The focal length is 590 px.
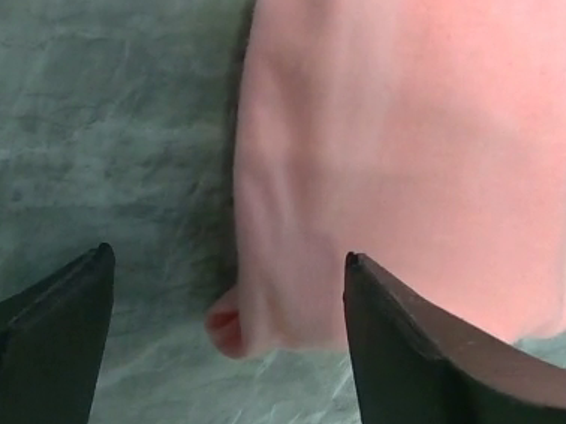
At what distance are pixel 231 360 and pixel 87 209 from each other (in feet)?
0.233

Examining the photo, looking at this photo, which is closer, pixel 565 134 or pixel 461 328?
pixel 461 328

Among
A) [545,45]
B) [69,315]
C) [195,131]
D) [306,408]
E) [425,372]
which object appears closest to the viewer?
[425,372]

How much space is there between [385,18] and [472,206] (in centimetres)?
7.0

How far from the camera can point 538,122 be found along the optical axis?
18.9 centimetres

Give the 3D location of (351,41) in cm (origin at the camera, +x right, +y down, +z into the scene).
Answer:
(1.7, -4.3, 14.6)

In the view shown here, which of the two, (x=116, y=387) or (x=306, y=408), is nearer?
(x=116, y=387)

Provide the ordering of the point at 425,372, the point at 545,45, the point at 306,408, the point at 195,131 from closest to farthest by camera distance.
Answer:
the point at 425,372
the point at 195,131
the point at 545,45
the point at 306,408

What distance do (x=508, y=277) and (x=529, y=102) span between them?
6.1 cm

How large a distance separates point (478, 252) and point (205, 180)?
0.096 meters

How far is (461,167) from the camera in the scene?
0.592ft

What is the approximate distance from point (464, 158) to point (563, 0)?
5.8cm

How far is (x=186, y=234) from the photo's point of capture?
6.27 inches

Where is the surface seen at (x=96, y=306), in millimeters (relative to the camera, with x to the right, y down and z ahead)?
(-43, 22, 133)

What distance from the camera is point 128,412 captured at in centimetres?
17.4

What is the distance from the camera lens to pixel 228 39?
0.471ft

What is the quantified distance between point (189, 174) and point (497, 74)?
95mm

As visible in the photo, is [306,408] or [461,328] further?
[306,408]

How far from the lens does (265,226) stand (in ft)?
0.507

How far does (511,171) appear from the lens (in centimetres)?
19.1

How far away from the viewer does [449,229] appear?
0.614 ft

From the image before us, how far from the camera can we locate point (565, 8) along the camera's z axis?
0.182 meters

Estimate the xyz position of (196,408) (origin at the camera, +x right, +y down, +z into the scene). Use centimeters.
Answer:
(-2.7, 6.2, 18.6)
